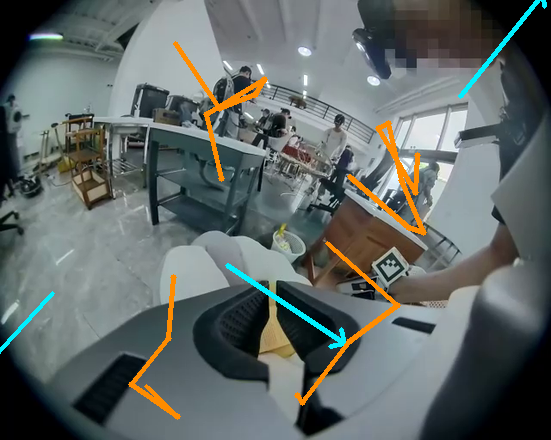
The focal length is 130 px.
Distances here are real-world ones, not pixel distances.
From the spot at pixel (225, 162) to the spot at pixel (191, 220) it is fifty-eight centimetres.
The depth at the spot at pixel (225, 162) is fifty-six centimetres.
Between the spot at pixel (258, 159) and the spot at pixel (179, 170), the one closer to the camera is the spot at pixel (258, 159).
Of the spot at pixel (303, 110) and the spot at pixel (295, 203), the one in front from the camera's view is the spot at pixel (295, 203).
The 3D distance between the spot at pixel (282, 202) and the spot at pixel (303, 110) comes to five hundred sixty-four centimetres.
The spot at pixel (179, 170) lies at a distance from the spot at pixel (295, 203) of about one hundred thirty-five centimetres.
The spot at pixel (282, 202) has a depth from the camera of one hundred fifty-seven centimetres.
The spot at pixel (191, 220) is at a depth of eighty-eight centimetres.
